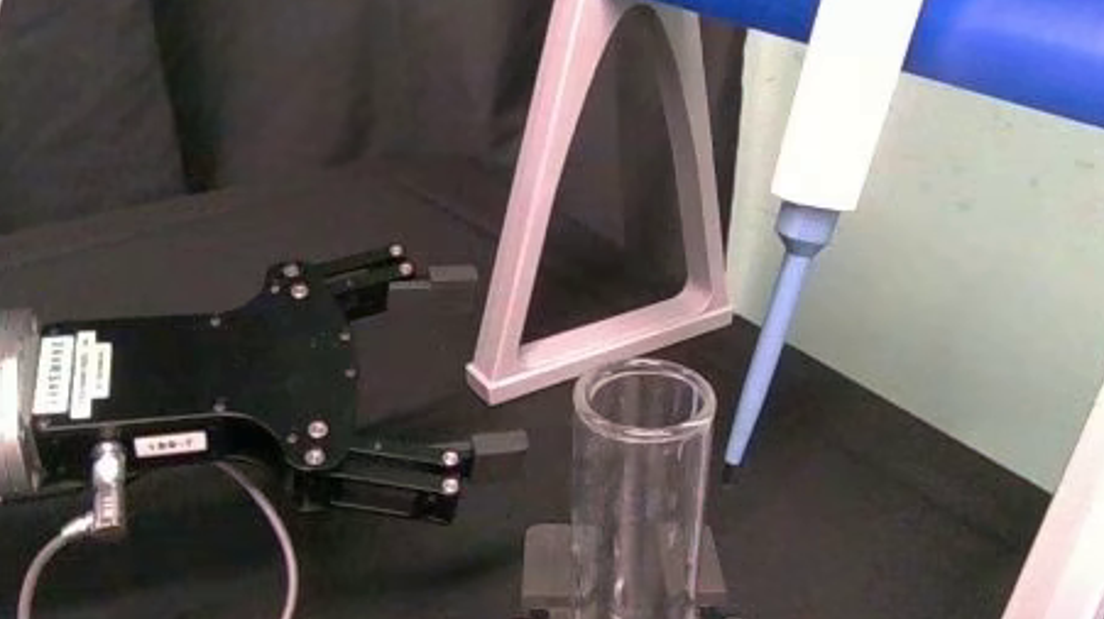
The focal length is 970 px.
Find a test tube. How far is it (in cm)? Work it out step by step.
Location: (640, 409)
Edge pixels: (572, 552), (696, 557)
Size in the image = √((696 − 572)² + (557 − 552)²) = 124 px
Real size ≈ 1.8 cm
Depth = focal length × real size / size in the image = 970 × 1.8 / 124 = 14.1 cm
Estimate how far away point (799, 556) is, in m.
0.408
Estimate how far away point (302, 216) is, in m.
0.688
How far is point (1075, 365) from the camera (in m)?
0.749
